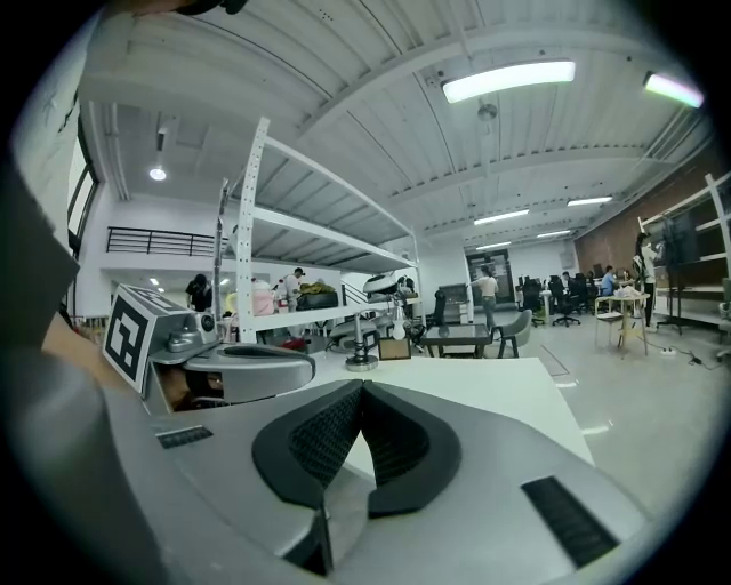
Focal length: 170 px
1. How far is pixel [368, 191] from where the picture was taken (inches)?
104.9
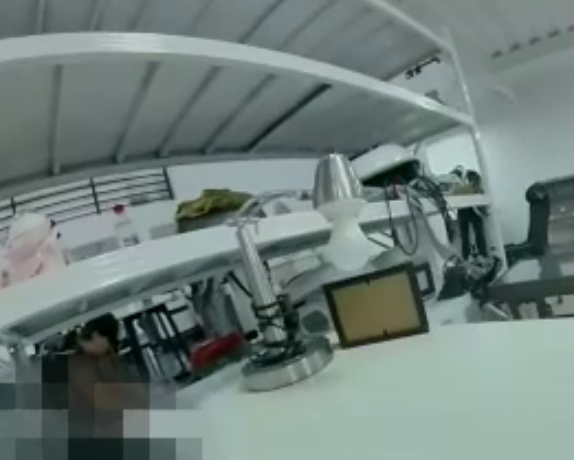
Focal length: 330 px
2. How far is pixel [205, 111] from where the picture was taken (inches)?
41.9
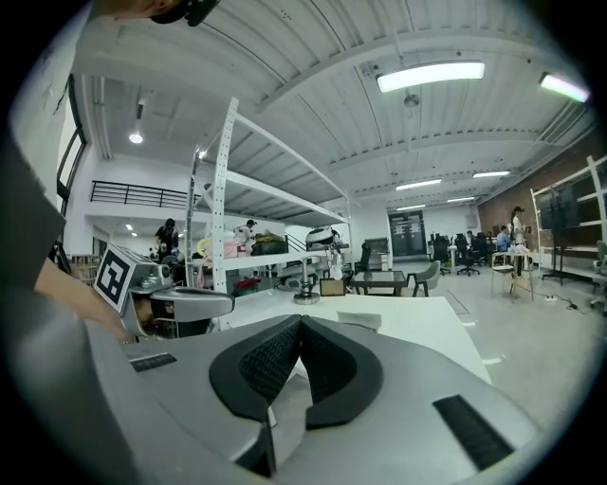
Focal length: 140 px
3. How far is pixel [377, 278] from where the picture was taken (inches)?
60.8
